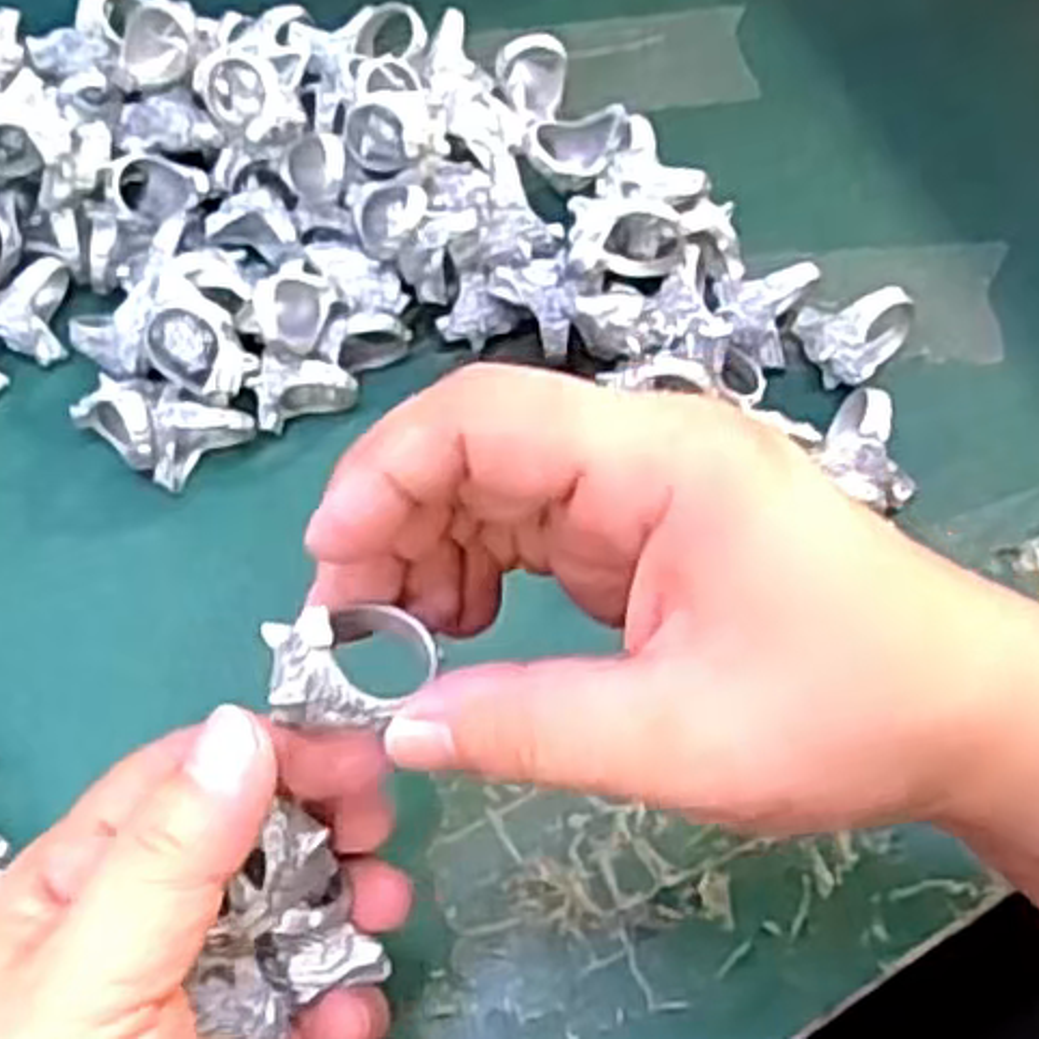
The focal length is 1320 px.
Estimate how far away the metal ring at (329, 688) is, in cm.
23.1
